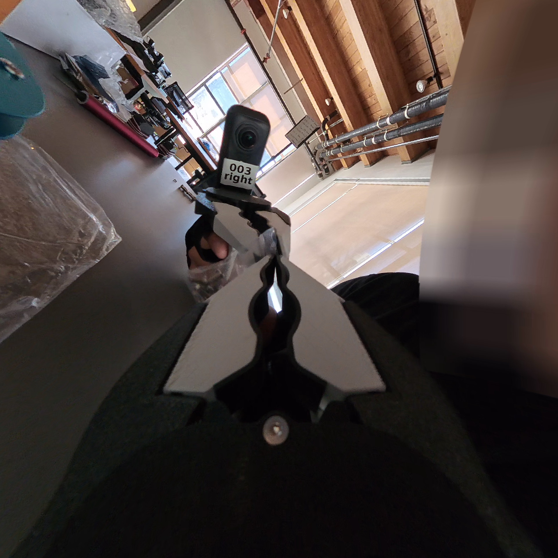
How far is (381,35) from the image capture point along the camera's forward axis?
2.90m

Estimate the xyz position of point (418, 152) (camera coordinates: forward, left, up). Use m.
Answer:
(3.449, -2.057, 1.860)

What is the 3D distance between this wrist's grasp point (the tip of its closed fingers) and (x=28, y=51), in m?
0.45

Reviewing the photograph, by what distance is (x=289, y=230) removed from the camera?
203mm

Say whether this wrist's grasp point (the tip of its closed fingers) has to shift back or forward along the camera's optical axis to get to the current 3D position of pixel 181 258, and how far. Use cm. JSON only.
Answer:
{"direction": "forward", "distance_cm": 15.9}

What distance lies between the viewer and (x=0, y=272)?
11.5 centimetres

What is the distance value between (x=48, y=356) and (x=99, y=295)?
5.5 centimetres

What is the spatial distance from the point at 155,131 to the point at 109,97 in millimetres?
4381

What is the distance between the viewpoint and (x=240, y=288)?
4.05 inches

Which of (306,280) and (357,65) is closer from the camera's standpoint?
(306,280)

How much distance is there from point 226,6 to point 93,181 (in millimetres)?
6806

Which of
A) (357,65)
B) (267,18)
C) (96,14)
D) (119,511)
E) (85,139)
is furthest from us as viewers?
(267,18)

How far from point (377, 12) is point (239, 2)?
3.47m

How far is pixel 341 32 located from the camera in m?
3.52

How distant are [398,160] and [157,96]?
3607 millimetres

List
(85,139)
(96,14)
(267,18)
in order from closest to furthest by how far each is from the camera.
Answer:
(85,139), (96,14), (267,18)

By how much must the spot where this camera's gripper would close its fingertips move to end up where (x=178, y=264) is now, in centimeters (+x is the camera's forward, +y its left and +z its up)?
(14.2, 12.6, 0.4)

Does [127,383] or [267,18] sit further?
[267,18]

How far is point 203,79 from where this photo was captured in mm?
4812

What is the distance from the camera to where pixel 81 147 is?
0.26 m

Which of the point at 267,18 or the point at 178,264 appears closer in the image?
the point at 178,264

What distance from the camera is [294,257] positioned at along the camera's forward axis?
3823 mm

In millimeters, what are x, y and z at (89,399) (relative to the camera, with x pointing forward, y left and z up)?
(115, 93, -59)

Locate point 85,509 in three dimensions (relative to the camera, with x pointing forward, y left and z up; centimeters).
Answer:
(4.1, 3.4, -4.0)

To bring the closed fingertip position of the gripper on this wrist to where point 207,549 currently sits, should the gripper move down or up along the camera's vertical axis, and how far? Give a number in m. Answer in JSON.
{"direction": "down", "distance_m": 0.057}

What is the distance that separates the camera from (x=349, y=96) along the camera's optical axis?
4.05 meters

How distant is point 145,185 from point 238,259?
29.3 centimetres
